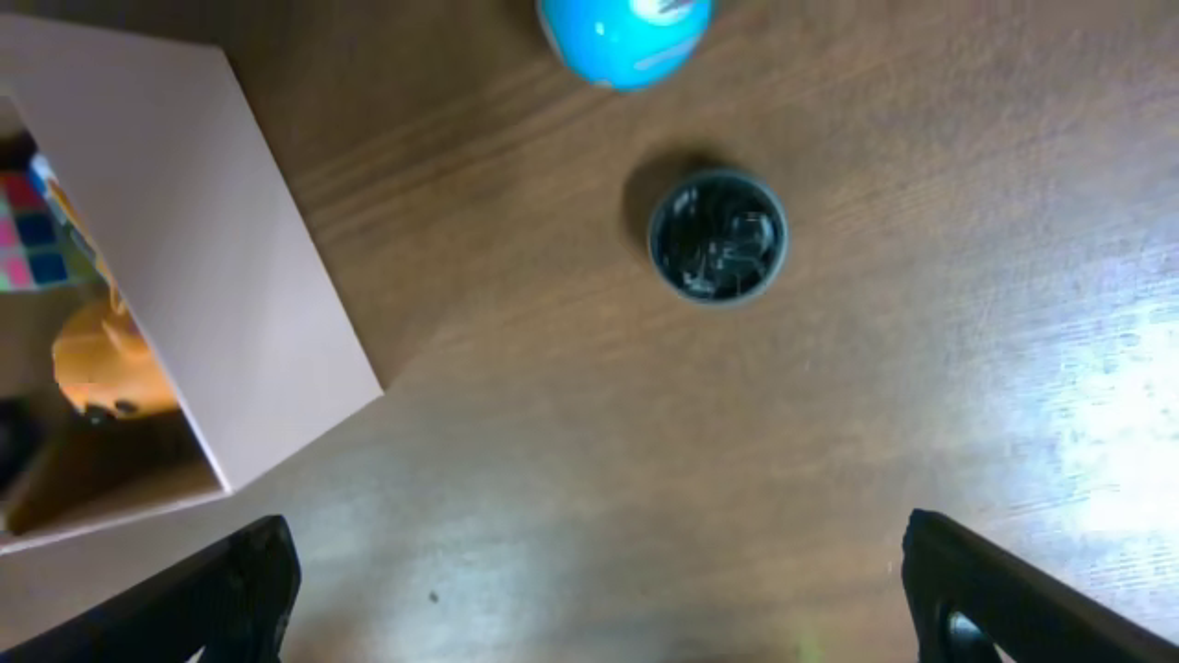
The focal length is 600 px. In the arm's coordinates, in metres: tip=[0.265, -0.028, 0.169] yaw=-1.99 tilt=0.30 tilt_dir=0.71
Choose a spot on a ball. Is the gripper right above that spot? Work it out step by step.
Ball: at (623, 34)
Where the gripper would land: (693, 300)
Gap right in the picture ≈ -0.024 m
Gap up in the picture ≈ 0.096 m
Picture right, in the arm's axes = (cos(yaw), sin(yaw)) = (cos(-1.99), sin(-1.99)) = (-0.407, -0.913)
Picture up, in the arm's axes = (-sin(yaw), cos(yaw)) = (0.913, -0.407)
Move = gap right × picture right + gap up × picture up = -0.024 × (-0.407, -0.913) + 0.096 × (0.913, -0.407) = (0.097, -0.017) m
Goal = tip + move = (0.265, -0.028) + (0.097, -0.017) = (0.362, -0.045) m
Length of the move = √(0.097² + (-0.017)²) = 0.098 m
Lined up (within 0.02 m)? 0.098 ≥ 0.02, so no
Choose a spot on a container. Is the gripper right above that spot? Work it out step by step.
Container: at (203, 258)
Where the gripper would land: (693, 300)
Gap right in the picture ≈ -0.199 m
Gap up in the picture ≈ 0.015 m
Picture right, in the arm's axes = (cos(yaw), sin(yaw)) = (cos(-1.99), sin(-1.99)) = (-0.407, -0.913)
Picture up, in the arm's axes = (-sin(yaw), cos(yaw)) = (0.913, -0.407)
Move = gap right × picture right + gap up × picture up = -0.199 × (-0.407, -0.913) + 0.015 × (0.913, -0.407) = (0.095, 0.176) m
Goal = tip + move = (0.265, -0.028) + (0.095, 0.176) = (0.360, 0.148) m
Length of the move = √(0.095² + 0.176²) = 0.200 m
Lined up (within 0.02 m)? 0.200 ≥ 0.02, so no
